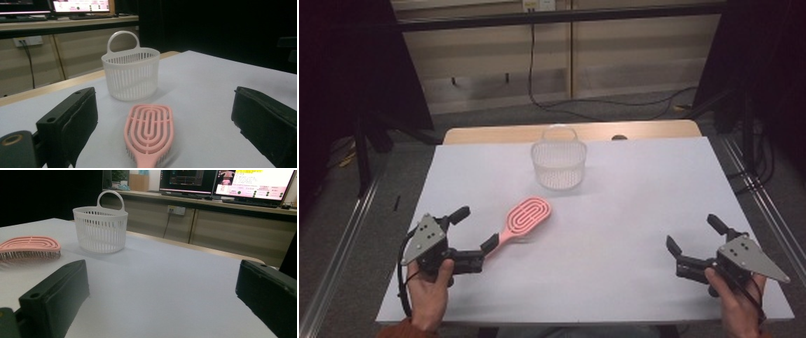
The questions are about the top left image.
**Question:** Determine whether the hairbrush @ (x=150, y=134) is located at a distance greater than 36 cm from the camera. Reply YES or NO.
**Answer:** NO.

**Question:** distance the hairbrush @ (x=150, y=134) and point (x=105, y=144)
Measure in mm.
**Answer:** 77 mm.

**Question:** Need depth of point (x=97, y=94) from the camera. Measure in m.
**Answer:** 0.371 m.

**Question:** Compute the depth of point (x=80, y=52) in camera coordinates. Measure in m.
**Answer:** 1.446 m.

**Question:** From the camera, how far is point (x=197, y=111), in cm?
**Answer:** 31.8 cm.

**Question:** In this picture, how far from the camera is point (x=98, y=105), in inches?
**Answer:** 13.0 in.

